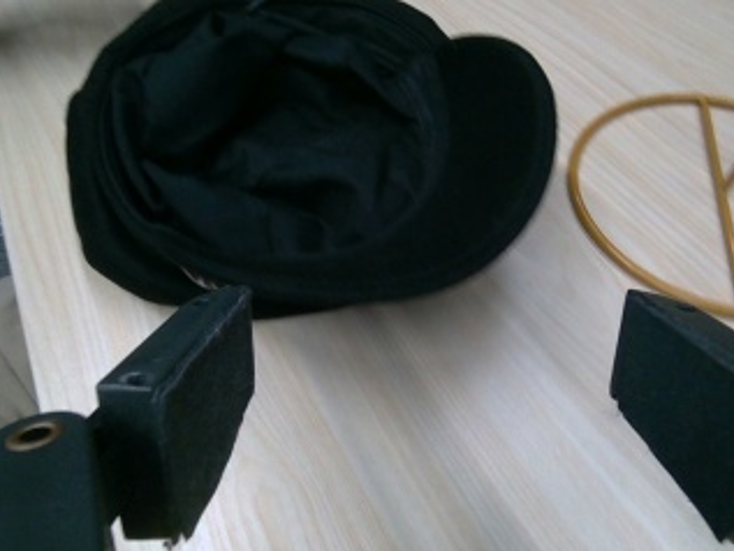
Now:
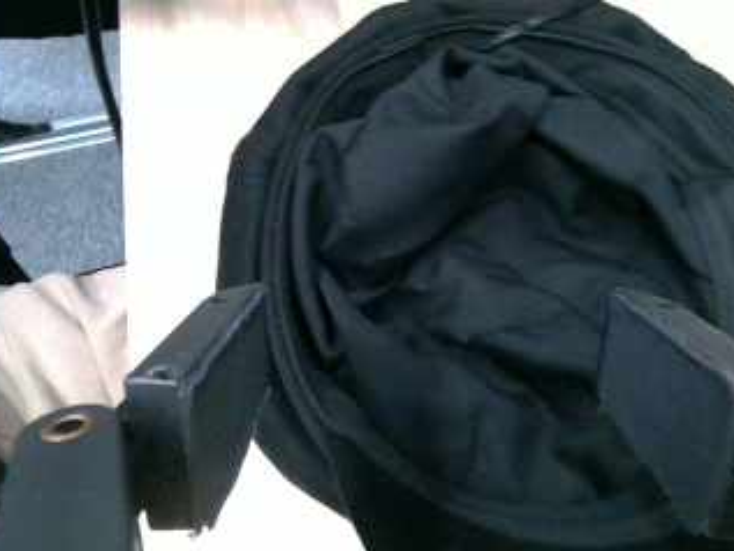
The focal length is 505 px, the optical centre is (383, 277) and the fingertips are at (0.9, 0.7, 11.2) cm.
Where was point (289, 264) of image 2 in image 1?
[116, 155]
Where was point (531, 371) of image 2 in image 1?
[302, 190]
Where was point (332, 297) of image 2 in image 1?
[153, 172]
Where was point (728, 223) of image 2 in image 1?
[417, 83]
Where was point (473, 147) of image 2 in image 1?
[229, 55]
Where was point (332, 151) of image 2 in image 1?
[134, 79]
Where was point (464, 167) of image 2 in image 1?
[229, 72]
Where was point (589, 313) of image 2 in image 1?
[341, 155]
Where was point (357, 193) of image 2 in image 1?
[156, 99]
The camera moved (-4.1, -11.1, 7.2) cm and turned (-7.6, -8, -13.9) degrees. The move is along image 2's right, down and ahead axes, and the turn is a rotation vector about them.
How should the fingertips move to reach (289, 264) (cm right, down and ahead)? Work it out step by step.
Match in image 1: (116, 155)
Lens distortion: small
Corrected for the turn = (116, 155) rotated by (7.6, 8, 13.9) degrees = (233, 38)
Parallax in y = 38 - 264 = -226 px
Pixels from centre = 38 - 277 = -239 px
Depth = (focal length * move down - pixels from centre * move ahead) / parallax = (505 * (-11.1) - (-239) * 7.2) / (-226) = (-5605.5 - (-1720.8)) / (-226) = -3884.7 / (-226) = 17.2 cm
Right of the camera = (x - centre x) * depth / focal length = (289 - 383) * 17.2 / 505 = -3.2 cm
Down from the camera = (y - centre y) * depth / focal length = (264 - 277) * 17.2 / 505 = -0.4 cm
From the fingertips = (right, down, depth) - fingertips = (-3.2, -0.4, 17.2) - (0.9, 0.7, 11.2) = (-4.1, -1.1, 6.0) cm
Between the fingers? no
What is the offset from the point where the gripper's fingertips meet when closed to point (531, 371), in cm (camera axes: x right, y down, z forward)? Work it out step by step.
Match in image 1: (302, 190)
Lens distortion: small
Corrected for the turn = (302, 190) rotated by (7.6, 8, 13.9) degrees = (403, 112)
Parallax in y = 112 - 371 = -259 px
Pixels from centre = 112 - 277 = -165 px
Depth = (focal length * move down - pixels from centre * move ahead) / parallax = (505 * (-11.1) - (-165) * 7.2) / (-259) = (-5605.5 - (-1188)) / (-259) = -4417.5 / (-259) = 17.1 cm
Right of the camera = (x - centre x) * depth / focal length = (531 - 383) * 17.1 / 505 = 5.0 cm
Down from the camera = (y - centre y) * depth / focal length = (371 - 277) * 17.1 / 505 = 3.2 cm
From the fingertips = (right, down, depth) - fingertips = (5.0, 3.2, 17.1) - (0.9, 0.7, 11.2) = (4.1, 2.5, 5.9) cm
Between the fingers? no
